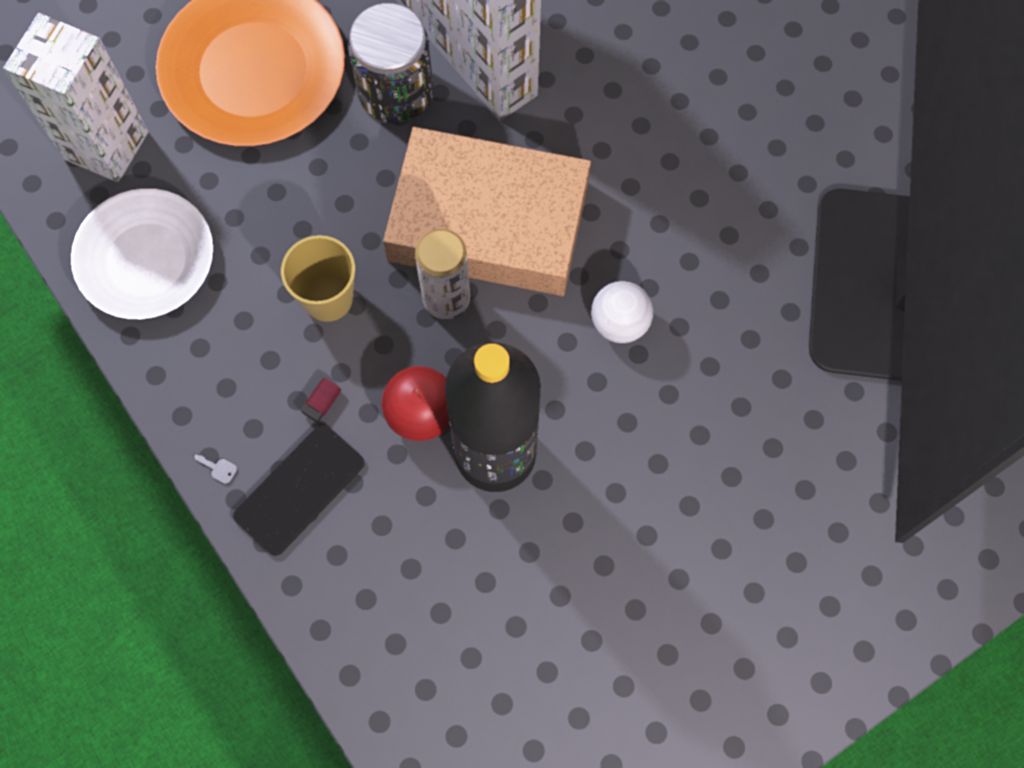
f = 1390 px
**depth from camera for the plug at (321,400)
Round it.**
1.5 m

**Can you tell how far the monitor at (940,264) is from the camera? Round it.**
1.3 m

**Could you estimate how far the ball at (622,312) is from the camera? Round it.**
1.5 m

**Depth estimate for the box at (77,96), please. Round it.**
1.4 m

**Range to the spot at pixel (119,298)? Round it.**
1.5 m

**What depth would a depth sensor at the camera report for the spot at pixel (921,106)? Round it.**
1.5 m

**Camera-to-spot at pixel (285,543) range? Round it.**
1.5 m

